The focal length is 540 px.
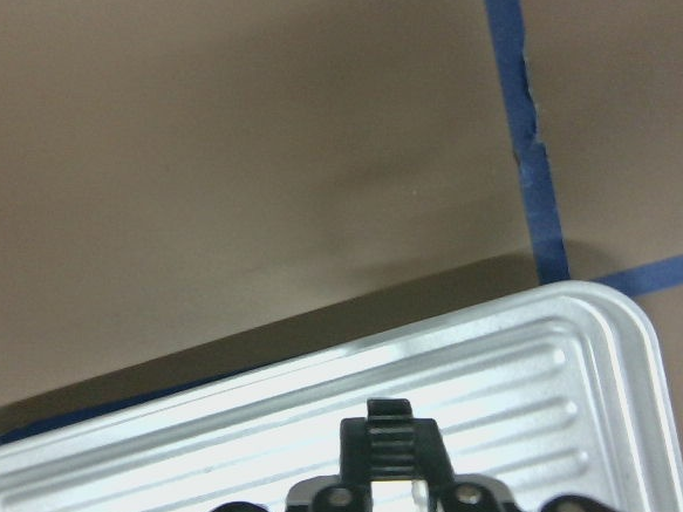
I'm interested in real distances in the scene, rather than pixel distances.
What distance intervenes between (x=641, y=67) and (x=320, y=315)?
126 millimetres

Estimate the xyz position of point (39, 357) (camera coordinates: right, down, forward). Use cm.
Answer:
(-10.5, 3.5, 19.0)

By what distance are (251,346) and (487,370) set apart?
8.0 cm

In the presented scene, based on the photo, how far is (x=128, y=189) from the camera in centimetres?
17.7

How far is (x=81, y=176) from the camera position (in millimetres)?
176

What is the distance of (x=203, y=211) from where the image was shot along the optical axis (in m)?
0.177

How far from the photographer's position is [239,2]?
0.164 metres

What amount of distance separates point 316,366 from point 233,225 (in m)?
0.053

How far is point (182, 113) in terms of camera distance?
17.1 cm

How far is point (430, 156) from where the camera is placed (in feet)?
0.561

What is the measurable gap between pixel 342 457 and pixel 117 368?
3.74 inches

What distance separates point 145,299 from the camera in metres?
0.184

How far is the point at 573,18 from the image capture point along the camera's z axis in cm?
16.1

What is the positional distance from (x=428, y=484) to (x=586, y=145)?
0.113 metres

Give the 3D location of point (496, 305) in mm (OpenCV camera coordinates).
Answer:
(48, 15, 167)

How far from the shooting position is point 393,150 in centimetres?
17.1

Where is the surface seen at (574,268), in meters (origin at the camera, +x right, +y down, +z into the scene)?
(0.076, 0.004, 0.177)

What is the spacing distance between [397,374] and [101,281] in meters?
0.104
